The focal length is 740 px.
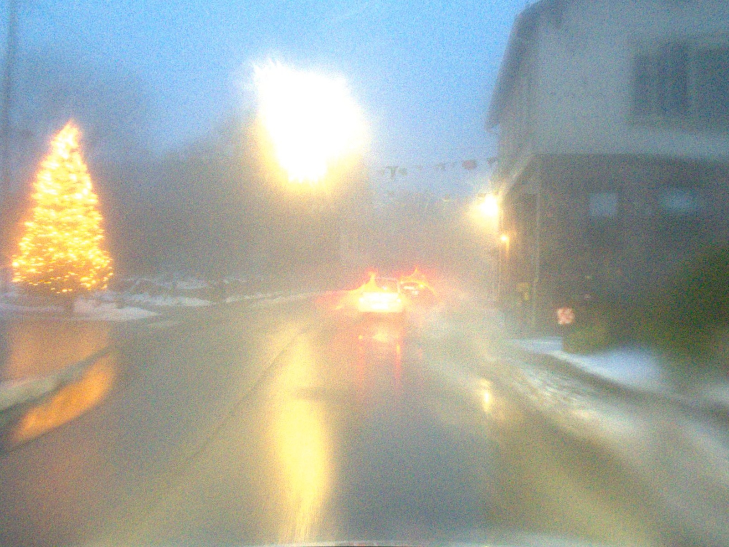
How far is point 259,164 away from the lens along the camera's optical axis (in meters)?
25.3

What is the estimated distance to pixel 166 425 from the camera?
7051 mm

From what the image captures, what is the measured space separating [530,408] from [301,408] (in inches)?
106

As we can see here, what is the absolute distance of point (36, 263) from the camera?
21.8 meters

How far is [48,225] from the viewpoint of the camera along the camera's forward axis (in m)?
21.4

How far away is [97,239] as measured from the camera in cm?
2224

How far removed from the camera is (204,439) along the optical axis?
672cm

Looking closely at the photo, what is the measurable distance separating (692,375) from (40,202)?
18797 millimetres

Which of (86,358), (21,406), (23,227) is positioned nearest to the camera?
(21,406)

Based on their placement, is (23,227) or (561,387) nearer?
(561,387)

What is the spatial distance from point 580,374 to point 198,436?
6166mm

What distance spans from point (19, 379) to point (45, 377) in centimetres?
51

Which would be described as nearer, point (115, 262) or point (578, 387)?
point (578, 387)

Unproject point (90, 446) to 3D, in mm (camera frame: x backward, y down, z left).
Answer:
(-6406, 1439, 2395)

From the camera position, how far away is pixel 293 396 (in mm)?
8785

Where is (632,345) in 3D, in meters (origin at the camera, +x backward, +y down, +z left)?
(-13.36, 1.23, -4.83)

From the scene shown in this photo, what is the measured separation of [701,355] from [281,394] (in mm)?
5185

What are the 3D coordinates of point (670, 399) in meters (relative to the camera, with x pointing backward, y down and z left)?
(-8.63, 1.41, -3.57)

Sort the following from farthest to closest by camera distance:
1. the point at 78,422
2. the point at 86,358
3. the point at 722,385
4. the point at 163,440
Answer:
the point at 86,358, the point at 722,385, the point at 78,422, the point at 163,440

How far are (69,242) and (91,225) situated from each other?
889mm

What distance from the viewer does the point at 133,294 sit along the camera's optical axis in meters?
28.8

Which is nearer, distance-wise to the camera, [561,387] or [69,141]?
[561,387]

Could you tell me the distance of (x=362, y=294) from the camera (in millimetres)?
24487
